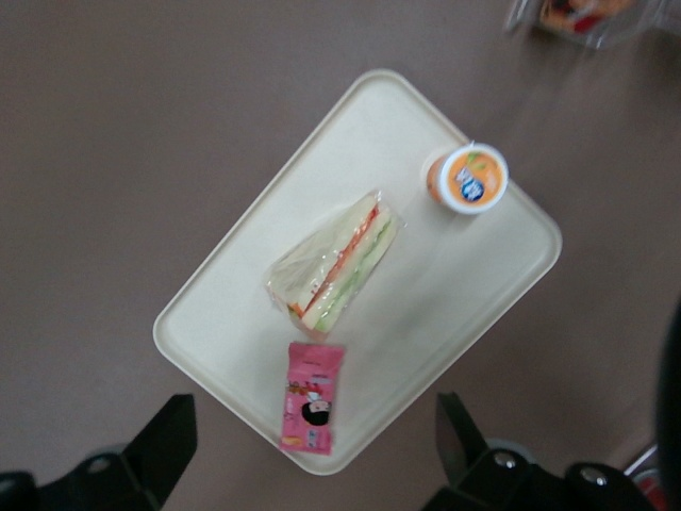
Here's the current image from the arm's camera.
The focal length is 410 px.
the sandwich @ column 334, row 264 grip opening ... 75 mm.
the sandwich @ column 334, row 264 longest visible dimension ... 151 mm.
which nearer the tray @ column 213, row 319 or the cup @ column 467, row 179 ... The cup.
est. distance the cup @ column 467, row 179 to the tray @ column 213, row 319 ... 299 mm.
